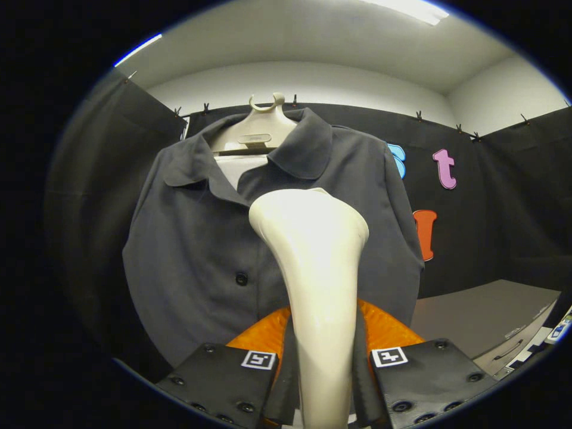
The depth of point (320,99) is 1.710 m.
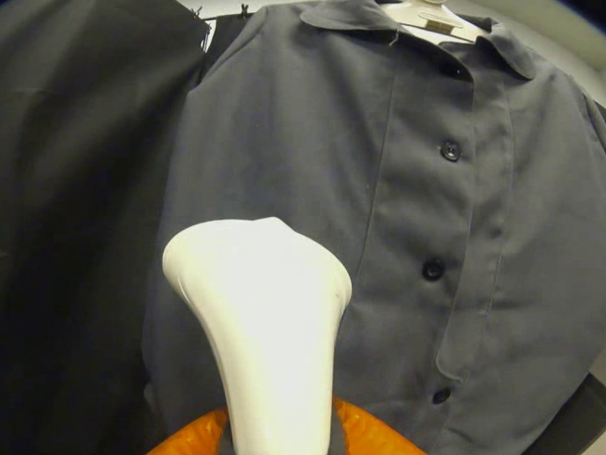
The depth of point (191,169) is 0.226 m.
